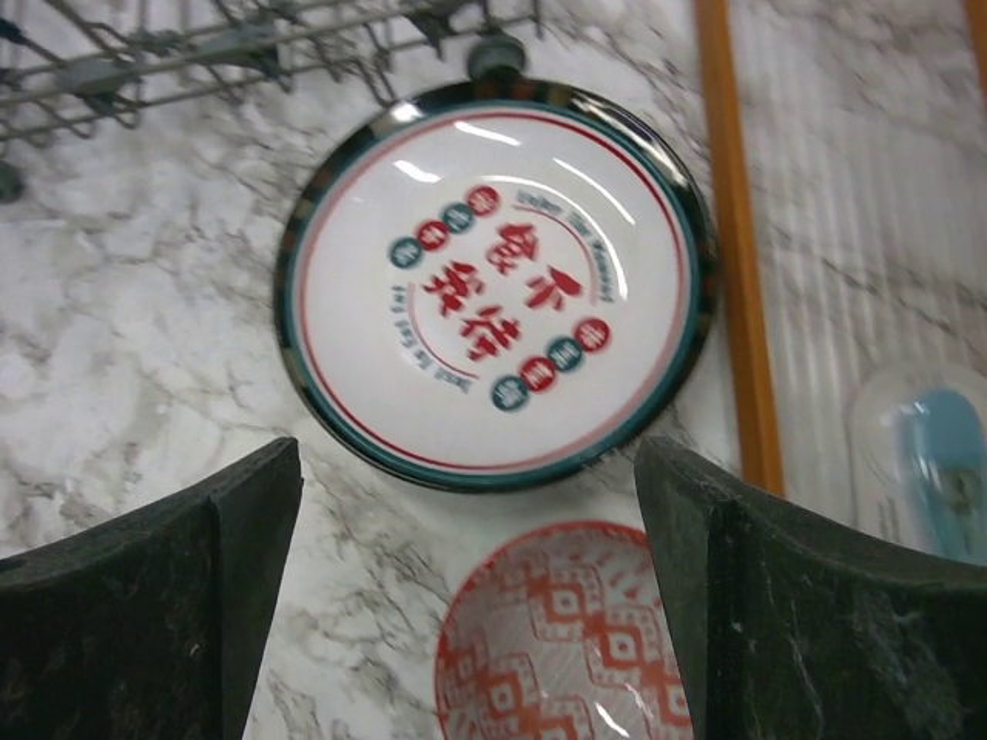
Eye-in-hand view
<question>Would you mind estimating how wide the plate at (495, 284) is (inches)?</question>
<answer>8.3 inches</answer>
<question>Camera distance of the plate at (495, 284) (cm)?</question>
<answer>31.0 centimeters</answer>
